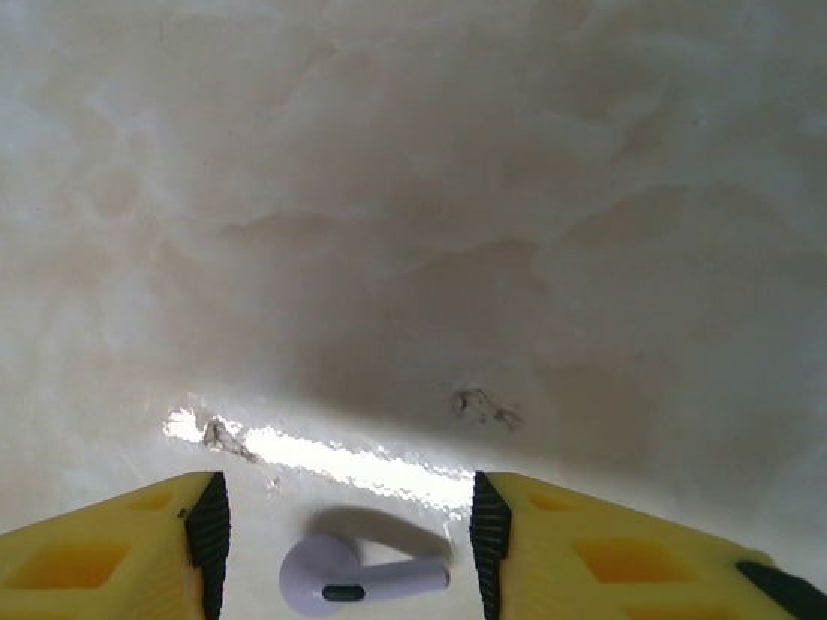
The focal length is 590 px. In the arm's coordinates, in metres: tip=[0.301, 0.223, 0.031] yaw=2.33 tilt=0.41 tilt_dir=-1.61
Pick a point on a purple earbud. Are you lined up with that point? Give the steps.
Purple earbud: pixel (333, 580)
Going straight down, the gripper lands at: (383, 443)
Error right in the image ≈ -0.007 m
Error up in the image ≈ -0.024 m
Image right, in the arm's axes = (cos(yaw), sin(yaw)) = (cos(2.33), sin(2.33)) = (-0.688, 0.725)
Image up, in the arm's axes = (-sin(yaw), cos(yaw)) = (-0.725, -0.688)
Move = error right × image right + error up × image up = -0.007 × (-0.688, 0.725) + (-0.024) × (-0.725, -0.688) = (0.022, 0.011) m
Goal = tip + move = (0.301, 0.223) + (0.022, 0.011) = (0.323, 0.234) m
Distance to move = √(0.022² + 0.011²) = 0.025 m
Lined up (within 0.02 m)? 0.025 ≥ 0.02, so no
